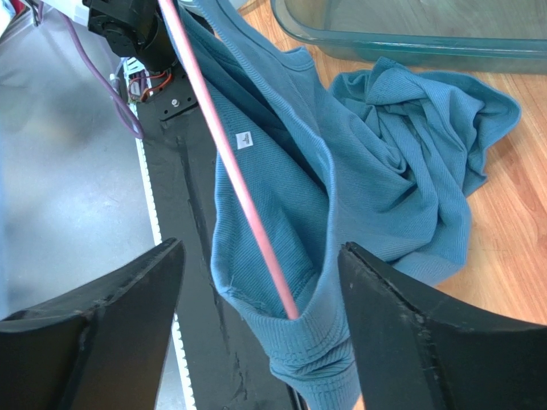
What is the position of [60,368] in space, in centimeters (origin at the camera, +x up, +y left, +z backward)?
(-2.8, 3.6, -6.1)

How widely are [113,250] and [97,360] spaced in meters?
0.482

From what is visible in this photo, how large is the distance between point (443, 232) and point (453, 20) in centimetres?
24.6

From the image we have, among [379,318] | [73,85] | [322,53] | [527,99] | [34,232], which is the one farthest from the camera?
[73,85]

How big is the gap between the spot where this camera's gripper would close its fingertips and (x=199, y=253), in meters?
0.328

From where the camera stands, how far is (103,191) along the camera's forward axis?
21.41 inches

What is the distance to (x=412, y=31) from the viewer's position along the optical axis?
0.424 m

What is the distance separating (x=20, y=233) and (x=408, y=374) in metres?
0.687

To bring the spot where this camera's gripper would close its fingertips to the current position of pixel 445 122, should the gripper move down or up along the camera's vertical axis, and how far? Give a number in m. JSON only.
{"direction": "up", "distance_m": 0.093}

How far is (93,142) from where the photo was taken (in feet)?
1.882

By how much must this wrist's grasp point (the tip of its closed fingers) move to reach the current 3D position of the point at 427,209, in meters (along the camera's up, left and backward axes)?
(0.012, -0.143, -0.182)

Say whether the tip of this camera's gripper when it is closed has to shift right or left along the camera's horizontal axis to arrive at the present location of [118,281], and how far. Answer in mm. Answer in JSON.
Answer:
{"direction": "left", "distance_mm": 36}

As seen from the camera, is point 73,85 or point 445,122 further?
point 73,85

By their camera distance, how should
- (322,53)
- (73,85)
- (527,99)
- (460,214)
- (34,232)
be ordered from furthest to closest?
(73,85) → (34,232) → (322,53) → (527,99) → (460,214)

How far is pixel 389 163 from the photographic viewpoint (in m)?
0.346

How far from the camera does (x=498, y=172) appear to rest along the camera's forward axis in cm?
36.6

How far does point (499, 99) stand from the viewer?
13.59 inches

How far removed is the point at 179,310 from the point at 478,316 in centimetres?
42.7

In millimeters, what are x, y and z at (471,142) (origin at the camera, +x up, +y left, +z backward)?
(59, -187, -352)

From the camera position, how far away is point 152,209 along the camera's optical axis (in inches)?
19.82

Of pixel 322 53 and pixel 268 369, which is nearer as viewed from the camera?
pixel 268 369

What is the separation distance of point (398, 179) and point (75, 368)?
315mm

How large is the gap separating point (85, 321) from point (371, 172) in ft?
0.973

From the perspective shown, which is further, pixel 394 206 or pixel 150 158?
pixel 150 158

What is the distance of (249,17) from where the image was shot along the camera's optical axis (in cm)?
51.5

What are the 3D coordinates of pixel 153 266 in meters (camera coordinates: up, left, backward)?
(-0.019, 0.037, -0.111)

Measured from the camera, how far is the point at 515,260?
0.346 meters
